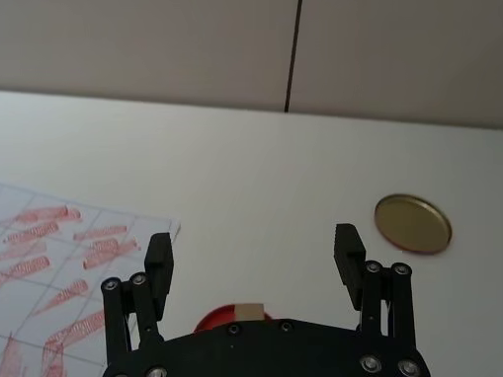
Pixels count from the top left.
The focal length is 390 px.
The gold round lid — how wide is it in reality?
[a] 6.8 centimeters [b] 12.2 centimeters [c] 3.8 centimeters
[a]
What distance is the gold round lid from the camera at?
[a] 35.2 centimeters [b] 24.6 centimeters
[a]
